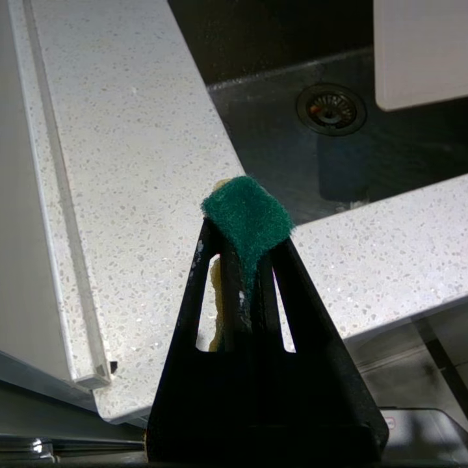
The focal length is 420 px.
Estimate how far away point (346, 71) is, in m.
0.750
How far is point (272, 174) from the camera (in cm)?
65.3
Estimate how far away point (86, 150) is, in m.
0.400
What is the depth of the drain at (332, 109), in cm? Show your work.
Physical span ≈ 11.5 cm
Edges: (297, 109), (364, 109)
Span in pixels = 364 - 297 = 67 px
Distance from the camera = focal length × physical span / span in pixels = 420 × 11.5 / 67 = 72.1 cm
